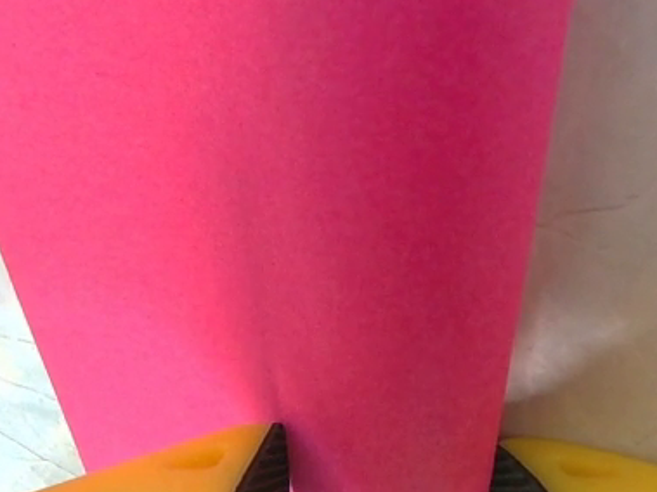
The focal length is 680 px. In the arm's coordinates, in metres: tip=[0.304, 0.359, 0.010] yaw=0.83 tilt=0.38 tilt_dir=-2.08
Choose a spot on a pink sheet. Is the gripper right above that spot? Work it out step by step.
Pink sheet: at (241, 30)
Going straight down, the gripper lands at: (399, 461)
Error right in the image: about -0.016 m
Error up in the image: about 0.059 m
Image right, in the arm's axes = (cos(yaw), sin(yaw)) = (cos(0.83), sin(0.83)) = (0.675, 0.738)
Image up, in the arm's axes = (-sin(yaw), cos(yaw)) = (-0.738, 0.675)
Move = error right * image right + error up * image up = -0.016 * (0.675, 0.738) + 0.059 * (-0.738, 0.675) = (-0.054, 0.028) m
Target = tip + move = (0.304, 0.359) + (-0.054, 0.028) = (0.250, 0.387) m
Length of the move = sqrt((-0.054)^2 + 0.028^2) = 0.061 m
Lined up (within 0.02 m)? 0.061 >= 0.02, so no
